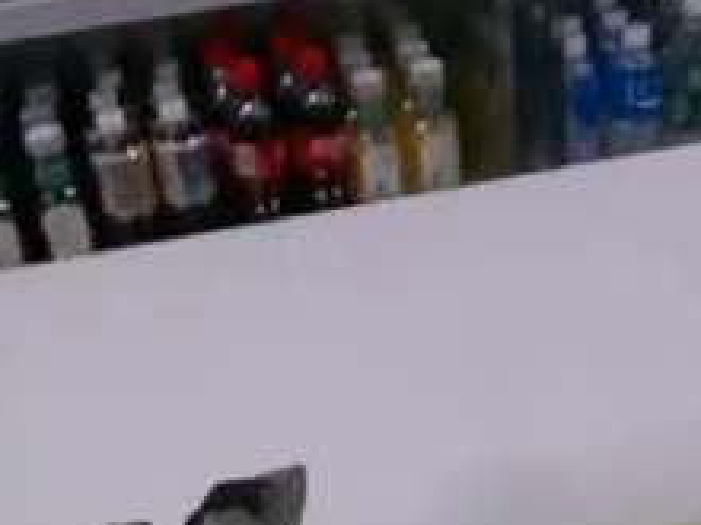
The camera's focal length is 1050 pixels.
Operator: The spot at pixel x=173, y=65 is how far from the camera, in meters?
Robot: approx. 1.294 m
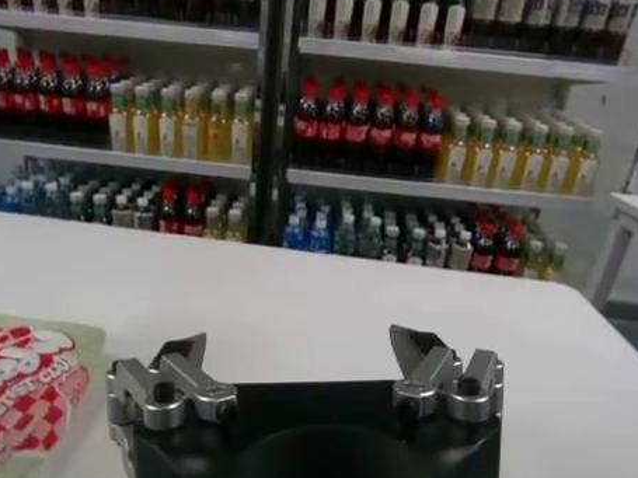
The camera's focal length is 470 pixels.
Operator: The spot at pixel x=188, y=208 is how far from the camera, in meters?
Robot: approx. 1.417 m
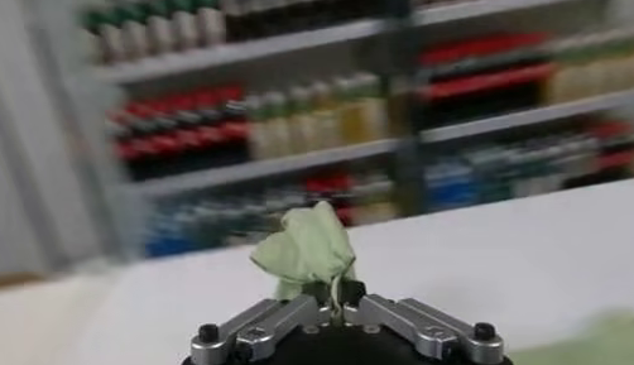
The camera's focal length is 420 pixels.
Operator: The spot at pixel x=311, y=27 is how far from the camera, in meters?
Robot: approx. 1.268 m
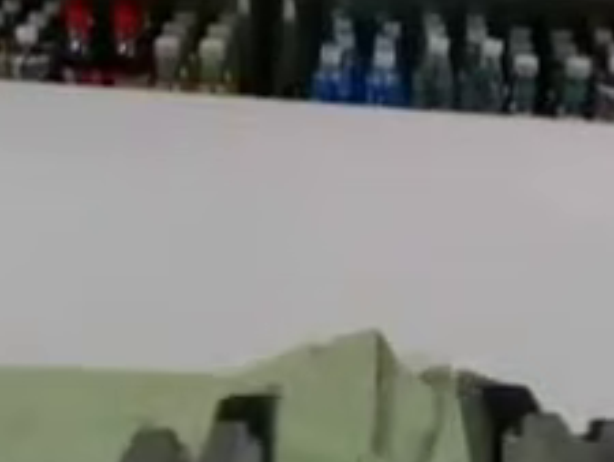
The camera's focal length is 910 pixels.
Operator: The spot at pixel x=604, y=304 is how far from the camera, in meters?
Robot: approx. 0.463 m
